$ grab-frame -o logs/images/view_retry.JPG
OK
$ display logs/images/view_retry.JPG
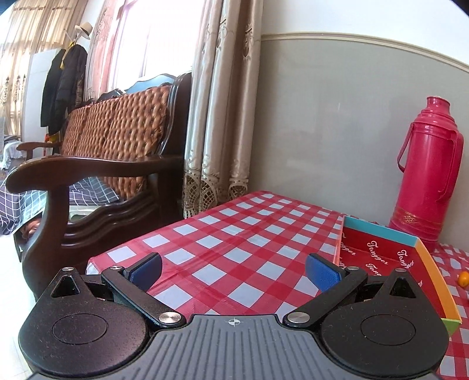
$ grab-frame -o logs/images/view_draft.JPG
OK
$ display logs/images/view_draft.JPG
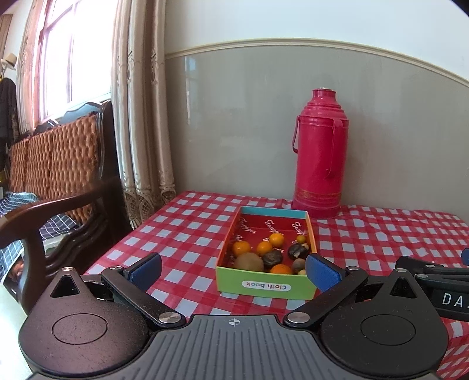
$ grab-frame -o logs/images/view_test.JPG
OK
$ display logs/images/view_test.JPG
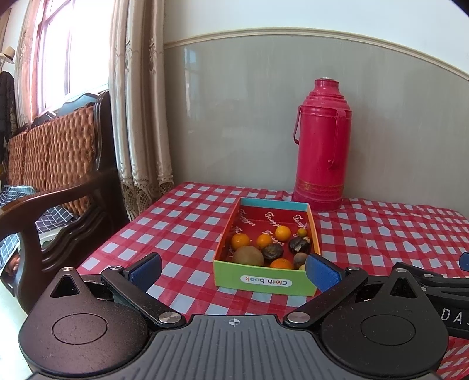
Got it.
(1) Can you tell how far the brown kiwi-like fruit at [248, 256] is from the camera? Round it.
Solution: 34 centimetres
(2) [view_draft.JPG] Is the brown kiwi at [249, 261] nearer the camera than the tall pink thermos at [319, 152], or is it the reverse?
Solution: The brown kiwi
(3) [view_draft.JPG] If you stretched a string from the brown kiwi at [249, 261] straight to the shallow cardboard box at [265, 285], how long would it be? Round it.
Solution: 5 centimetres
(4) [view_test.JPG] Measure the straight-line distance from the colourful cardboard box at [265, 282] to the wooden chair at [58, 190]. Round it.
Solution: 64 centimetres
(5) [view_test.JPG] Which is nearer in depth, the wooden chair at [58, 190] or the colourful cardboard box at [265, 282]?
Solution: The colourful cardboard box
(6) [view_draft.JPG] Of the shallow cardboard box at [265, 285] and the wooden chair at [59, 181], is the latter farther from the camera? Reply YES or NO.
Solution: YES
